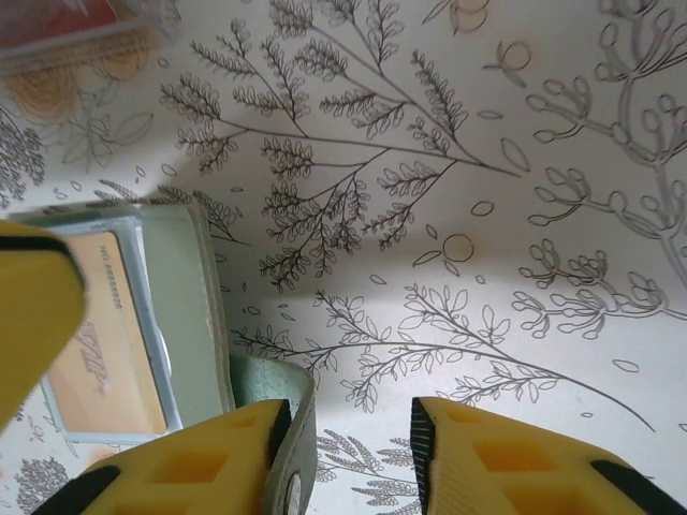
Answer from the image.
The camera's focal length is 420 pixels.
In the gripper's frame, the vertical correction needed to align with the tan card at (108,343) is 30mm down.
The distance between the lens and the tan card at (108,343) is 166mm.
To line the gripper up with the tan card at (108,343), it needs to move 96mm left.
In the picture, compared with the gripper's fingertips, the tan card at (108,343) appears higher.
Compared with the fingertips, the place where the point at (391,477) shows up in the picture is lower.
